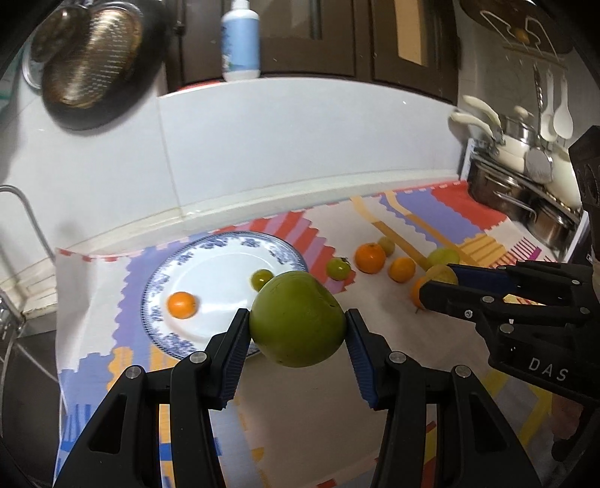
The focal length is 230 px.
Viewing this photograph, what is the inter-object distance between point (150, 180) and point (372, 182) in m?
0.41

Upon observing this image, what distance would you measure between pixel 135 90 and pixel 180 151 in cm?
12.5

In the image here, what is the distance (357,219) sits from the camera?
0.40m

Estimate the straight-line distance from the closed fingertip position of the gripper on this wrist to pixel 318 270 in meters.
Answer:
0.17

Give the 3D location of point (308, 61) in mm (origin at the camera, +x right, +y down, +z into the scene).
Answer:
(20, -361, 317)

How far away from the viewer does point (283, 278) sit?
0.366 feet

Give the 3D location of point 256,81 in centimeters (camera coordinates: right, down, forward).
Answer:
(-6.0, -25.5, 26.5)

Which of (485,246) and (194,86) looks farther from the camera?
(485,246)

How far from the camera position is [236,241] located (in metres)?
0.34

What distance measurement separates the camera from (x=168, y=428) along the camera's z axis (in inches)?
5.46

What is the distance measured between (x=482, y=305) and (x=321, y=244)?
0.27 metres

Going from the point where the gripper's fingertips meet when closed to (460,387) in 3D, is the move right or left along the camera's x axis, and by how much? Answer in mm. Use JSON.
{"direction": "right", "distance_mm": 56}

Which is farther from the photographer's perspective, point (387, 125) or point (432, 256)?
point (387, 125)

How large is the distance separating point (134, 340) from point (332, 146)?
425 millimetres

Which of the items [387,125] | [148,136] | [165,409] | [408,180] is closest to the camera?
[165,409]

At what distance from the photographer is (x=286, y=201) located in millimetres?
392

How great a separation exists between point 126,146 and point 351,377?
412 mm

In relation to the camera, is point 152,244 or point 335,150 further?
point 335,150

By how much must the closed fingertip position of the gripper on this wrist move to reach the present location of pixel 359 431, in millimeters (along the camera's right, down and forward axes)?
(51, 111, 14)

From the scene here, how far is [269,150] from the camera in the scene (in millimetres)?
342

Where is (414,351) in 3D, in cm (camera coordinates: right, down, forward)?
(12.0, 9.9, 19.9)

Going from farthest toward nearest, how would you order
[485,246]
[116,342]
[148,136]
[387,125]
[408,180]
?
[408,180], [387,125], [485,246], [148,136], [116,342]

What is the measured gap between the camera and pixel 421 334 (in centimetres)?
21.4

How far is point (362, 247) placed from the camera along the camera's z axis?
0.29 meters

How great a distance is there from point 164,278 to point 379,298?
0.28 meters

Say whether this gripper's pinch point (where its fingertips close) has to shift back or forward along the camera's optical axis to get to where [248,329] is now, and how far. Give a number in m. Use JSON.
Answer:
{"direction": "back", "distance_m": 0.021}

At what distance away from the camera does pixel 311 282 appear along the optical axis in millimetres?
109
